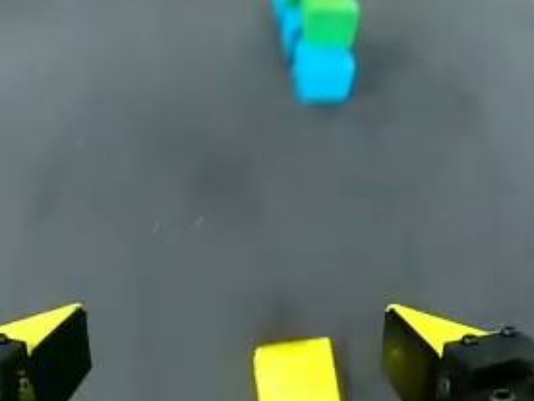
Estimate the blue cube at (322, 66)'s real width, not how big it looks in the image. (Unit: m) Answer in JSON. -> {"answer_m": 0.038}
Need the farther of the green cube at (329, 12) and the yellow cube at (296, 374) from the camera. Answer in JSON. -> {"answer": "green cube"}
